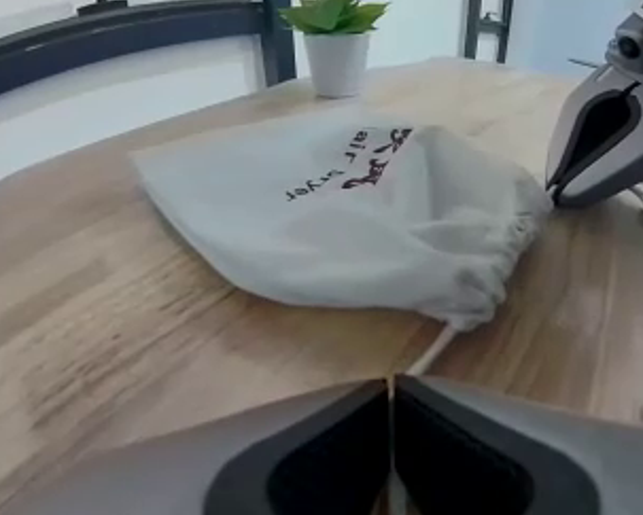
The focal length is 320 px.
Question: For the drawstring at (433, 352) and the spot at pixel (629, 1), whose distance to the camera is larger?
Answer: the spot at pixel (629, 1)

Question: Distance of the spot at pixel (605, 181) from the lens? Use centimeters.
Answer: 14.9 centimeters

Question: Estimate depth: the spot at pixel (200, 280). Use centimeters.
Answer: 17.1 centimeters

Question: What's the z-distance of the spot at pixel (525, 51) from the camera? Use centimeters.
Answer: 209.9 centimeters

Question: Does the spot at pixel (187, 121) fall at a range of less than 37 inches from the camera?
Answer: yep

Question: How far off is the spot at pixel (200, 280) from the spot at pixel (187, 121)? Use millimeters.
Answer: 335 millimeters

